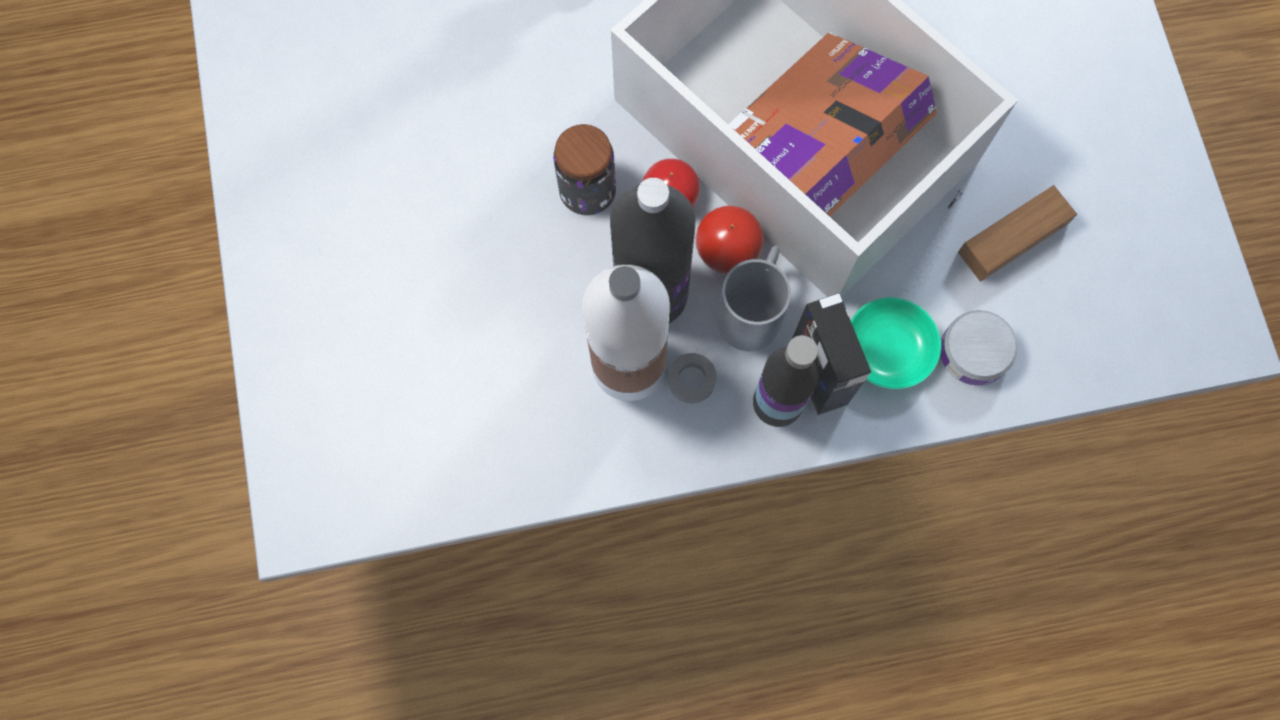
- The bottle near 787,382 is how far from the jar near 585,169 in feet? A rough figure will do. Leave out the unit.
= 1
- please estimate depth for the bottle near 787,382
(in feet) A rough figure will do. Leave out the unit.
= 4
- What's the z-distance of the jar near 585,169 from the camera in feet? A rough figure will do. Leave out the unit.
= 5
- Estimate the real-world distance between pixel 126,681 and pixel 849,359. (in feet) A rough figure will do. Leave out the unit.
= 5
